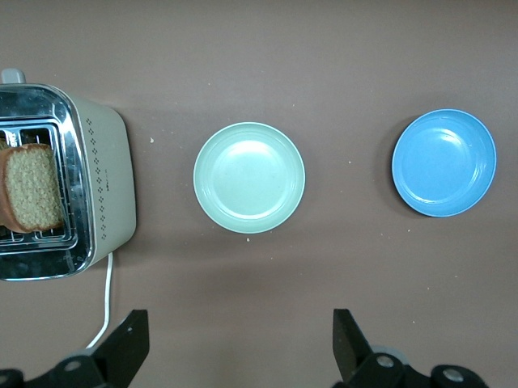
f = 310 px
If someone blew on the toaster from the side facing the middle of the photo, which way would it drift in the image, left or right?
=> left
In the picture, is moving to the toaster from the centre a move towards or away from the right edge?
=> away from
